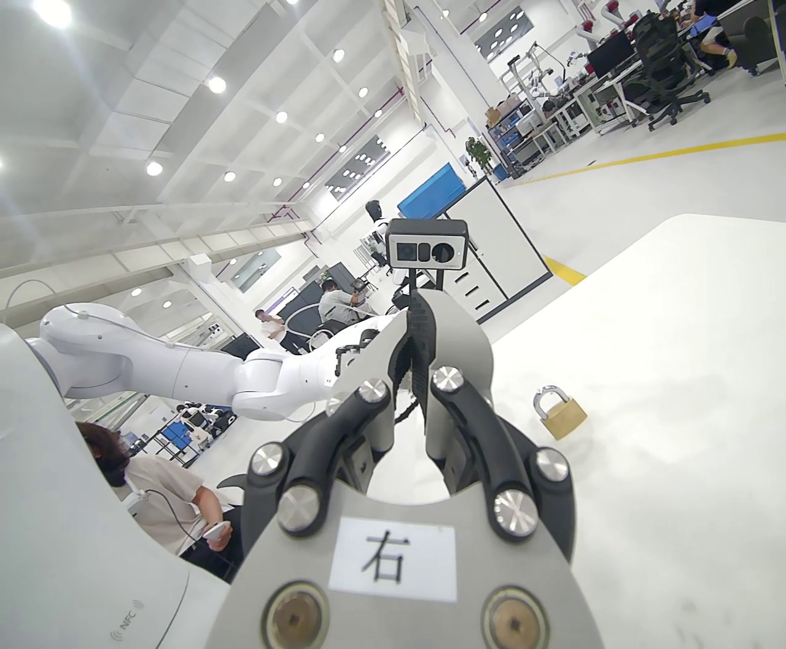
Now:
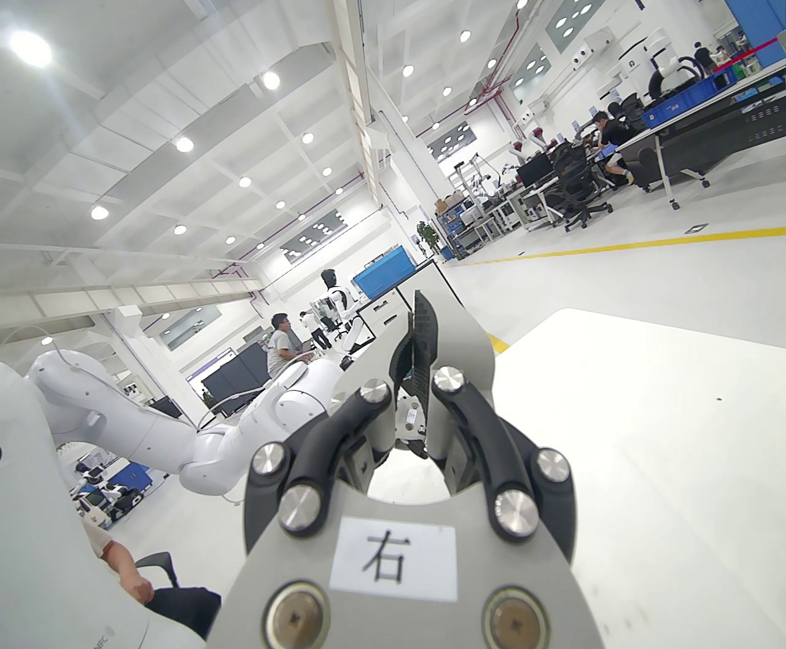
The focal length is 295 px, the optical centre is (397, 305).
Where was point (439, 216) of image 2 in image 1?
[491, 128]
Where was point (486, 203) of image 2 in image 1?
[548, 105]
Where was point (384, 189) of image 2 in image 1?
[426, 104]
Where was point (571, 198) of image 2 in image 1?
[658, 86]
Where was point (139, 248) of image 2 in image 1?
[193, 202]
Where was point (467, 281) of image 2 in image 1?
[525, 202]
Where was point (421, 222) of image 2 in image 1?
[470, 139]
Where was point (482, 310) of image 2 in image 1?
[546, 233]
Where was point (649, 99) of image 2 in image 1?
out of view
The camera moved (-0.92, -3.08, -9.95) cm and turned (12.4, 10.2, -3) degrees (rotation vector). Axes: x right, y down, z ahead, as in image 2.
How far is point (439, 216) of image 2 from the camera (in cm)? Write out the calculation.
Same point in image 1: (491, 128)
Lens distortion: small
With the camera's turn undone = (491, 128) rotated by (-12.4, -10.2, 3) degrees = (436, 214)
Disparity in x = 436 − 439 = -3 px, too small to triangulate
Estimated depth ≈ 512.6 cm
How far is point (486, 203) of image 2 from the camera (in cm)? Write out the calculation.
Same point in image 1: (548, 105)
Lens distortion: small
With the camera's turn undone = (548, 105) rotated by (-12.4, -10.2, 3) degrees = (482, 202)
Disparity in x = 482 − 486 = -4 px, too small to triangulate
Estimated depth ≈ 564.7 cm
